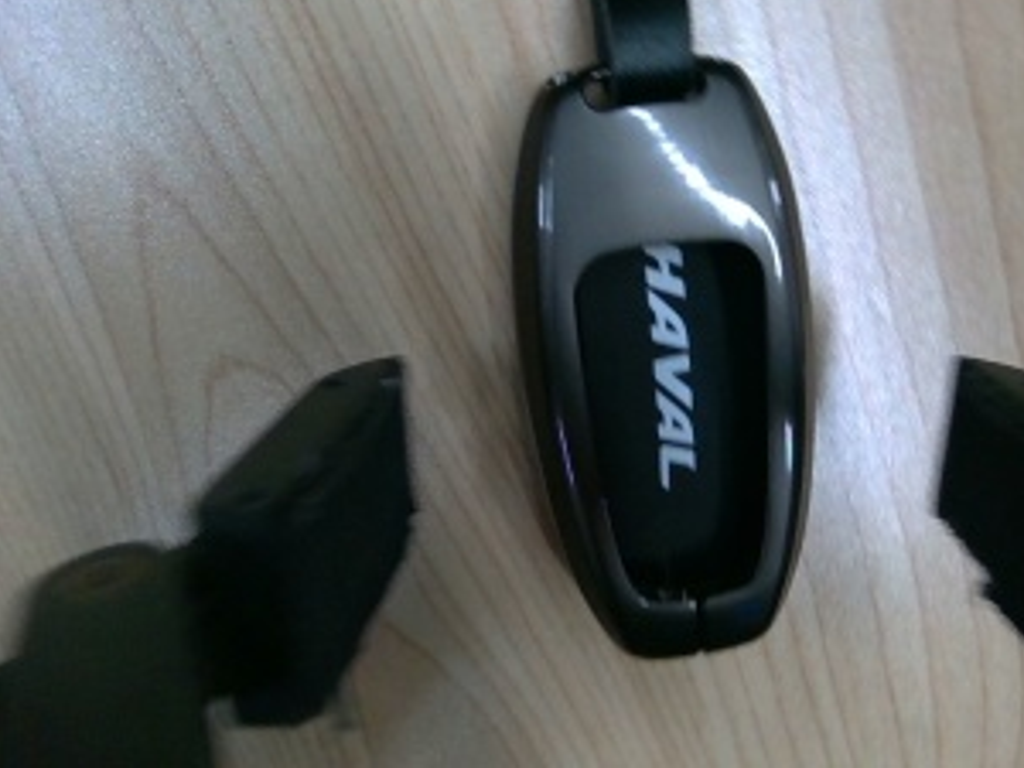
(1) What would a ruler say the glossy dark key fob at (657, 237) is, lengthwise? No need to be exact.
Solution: End to end, the glossy dark key fob at (657, 237) spans about 8 centimetres.
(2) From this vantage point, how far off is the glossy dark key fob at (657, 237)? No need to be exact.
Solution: Looking through the camera, the glossy dark key fob at (657, 237) is about 10 centimetres away.
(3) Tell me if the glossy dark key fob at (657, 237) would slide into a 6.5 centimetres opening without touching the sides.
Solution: yes
